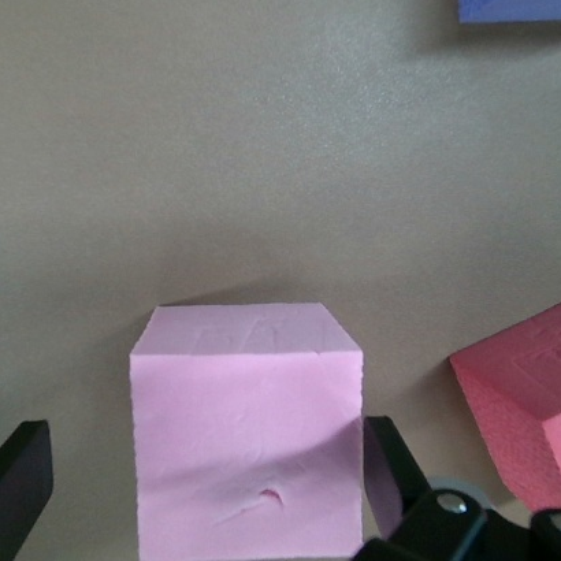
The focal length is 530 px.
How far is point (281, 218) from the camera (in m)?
0.197
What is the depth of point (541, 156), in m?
0.201
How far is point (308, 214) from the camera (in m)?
0.198
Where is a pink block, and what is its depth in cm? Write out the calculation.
Location: (246, 390)
Endpoints: (135, 435), (360, 429)
Span in the image = √((360 − 135)² + (435 − 429)²) = 225 px
True span ≈ 6.1 cm
Depth = focal length × true span ÷ span in the image = 530 × 6.1 ÷ 225 = 14.4 cm
